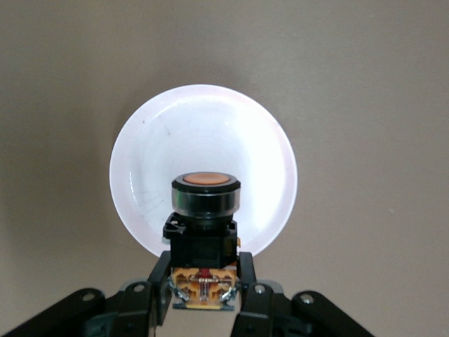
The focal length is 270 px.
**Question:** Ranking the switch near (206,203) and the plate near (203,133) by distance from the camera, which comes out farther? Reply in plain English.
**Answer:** Of the switch near (206,203) and the plate near (203,133), the one sitting further away is the plate.

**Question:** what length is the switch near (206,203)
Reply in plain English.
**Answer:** Tip to tip, the switch near (206,203) measures about 6.8cm.

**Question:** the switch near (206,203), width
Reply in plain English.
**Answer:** Width-wise, the switch near (206,203) comes in at 3.6cm.

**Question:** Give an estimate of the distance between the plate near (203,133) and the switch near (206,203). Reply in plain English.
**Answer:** The distance from the plate near (203,133) to the switch near (206,203) is 15.7cm.

